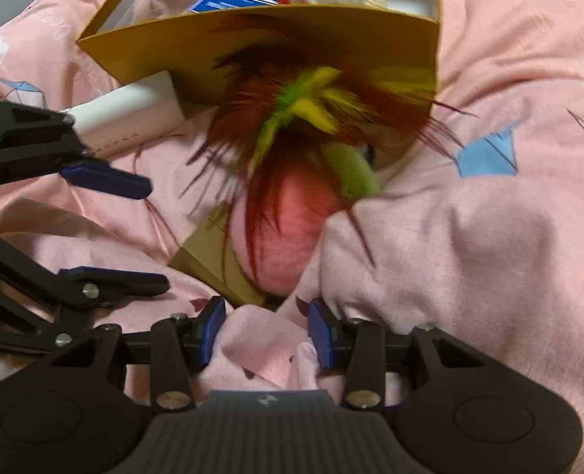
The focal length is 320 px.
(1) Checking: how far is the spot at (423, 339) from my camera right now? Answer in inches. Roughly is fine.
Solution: about 3 inches
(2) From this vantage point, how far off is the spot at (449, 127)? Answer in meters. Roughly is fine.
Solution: about 0.18 meters
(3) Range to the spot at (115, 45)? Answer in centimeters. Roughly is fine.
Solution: about 21 centimeters
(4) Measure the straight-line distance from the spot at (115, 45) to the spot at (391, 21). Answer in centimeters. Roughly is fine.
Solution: about 22 centimeters
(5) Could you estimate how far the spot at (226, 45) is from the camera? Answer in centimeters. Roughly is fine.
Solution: about 19 centimeters
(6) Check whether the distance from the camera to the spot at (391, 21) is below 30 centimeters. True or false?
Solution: true
